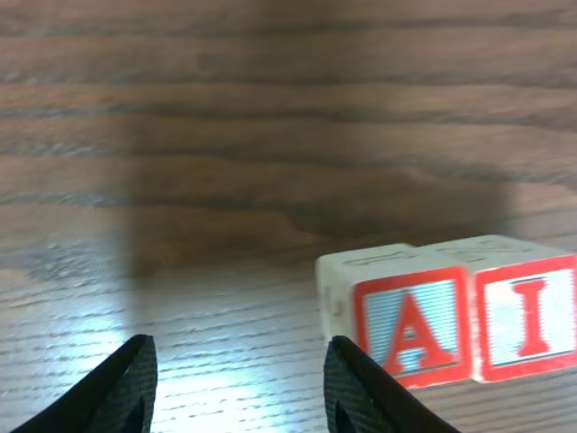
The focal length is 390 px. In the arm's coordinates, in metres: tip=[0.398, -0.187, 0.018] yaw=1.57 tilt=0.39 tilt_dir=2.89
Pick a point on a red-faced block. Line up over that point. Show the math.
Red-faced block: at (527, 276)
Where the gripper would land: (225, 318)
Gap right in the picture ≈ 0.072 m
Gap up in the picture ≈ 0.020 m
Picture right, in the arm's axes = (cos(yaw), sin(yaw)) = (cos(1.57), sin(1.57)) = (0.001, 1.000)
Picture up, in the arm's axes = (-sin(yaw), cos(yaw)) = (-1.000, 0.001)
Move = gap right × picture right + gap up × picture up = 0.072 × (0.001, 1.000) + 0.020 × (-1.000, 0.001) = (-0.020, 0.072) m
Goal = tip + move = (0.398, -0.187) + (-0.020, 0.072) = (0.378, -0.115) m
Length of the move = √((-0.020)² + 0.072²) = 0.075 m
Lined up before moving (within 0.02 m)? 0.075 ≥ 0.02, so no
